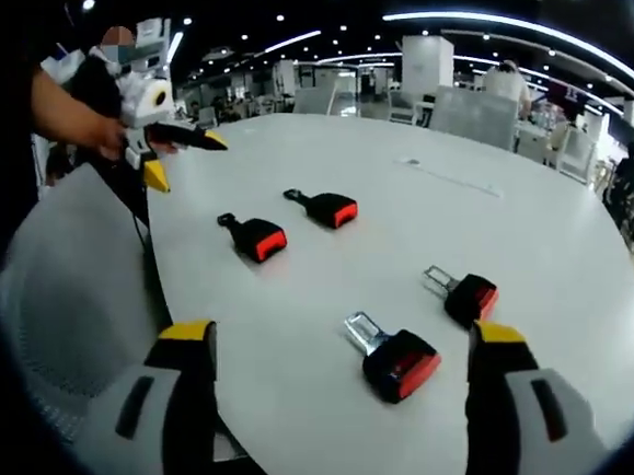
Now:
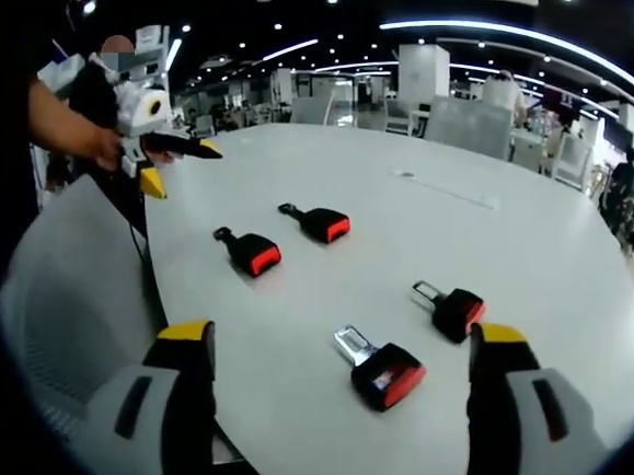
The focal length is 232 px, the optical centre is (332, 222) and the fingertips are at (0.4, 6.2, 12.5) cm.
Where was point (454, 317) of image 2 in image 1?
[467, 304]
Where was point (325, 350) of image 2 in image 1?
[335, 338]
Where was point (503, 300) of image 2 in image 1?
[514, 288]
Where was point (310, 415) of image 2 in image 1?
[319, 406]
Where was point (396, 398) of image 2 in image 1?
[411, 389]
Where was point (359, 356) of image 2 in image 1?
[371, 344]
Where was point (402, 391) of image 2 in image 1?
[416, 381]
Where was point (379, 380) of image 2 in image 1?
[392, 369]
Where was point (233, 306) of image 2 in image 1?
[238, 294]
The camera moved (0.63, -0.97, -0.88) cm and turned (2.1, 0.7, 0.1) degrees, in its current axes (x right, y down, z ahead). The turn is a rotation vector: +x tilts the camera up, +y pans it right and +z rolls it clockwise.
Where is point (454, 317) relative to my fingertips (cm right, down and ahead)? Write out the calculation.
Match in image 1: (467, 304)
Lens distortion: too large to triangulate
Depth by eye ≈ 18.9 cm
Right of the camera ≈ 12.0 cm
Down from the camera ≈ 9.3 cm
Offset = (right, down, depth) - fingertips = (12.0, 9.3, 18.9) - (0.4, 6.2, 12.5) = (11.6, 3.1, 6.4) cm
Would closing now pinch that exact spot? no
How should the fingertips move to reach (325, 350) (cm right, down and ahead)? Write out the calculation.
Match in image 1: (335, 338)
Lens distortion: too large to triangulate
Depth by eye ≈ 19.5 cm
Right of the camera ≈ -0.6 cm
Down from the camera ≈ 12.1 cm
Offset = (right, down, depth) - fingertips = (-0.6, 12.1, 19.5) - (0.4, 6.2, 12.5) = (-1.0, 5.9, 7.0) cm
Would closing now pinch that exact spot? no
